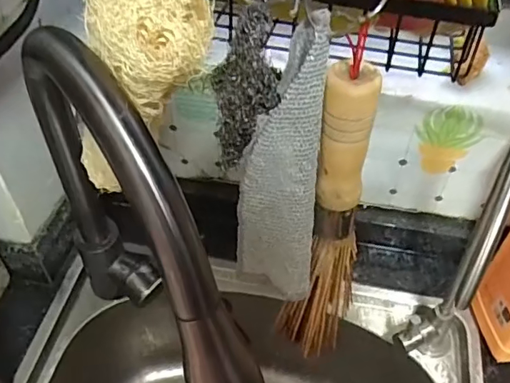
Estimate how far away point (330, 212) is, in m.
0.323
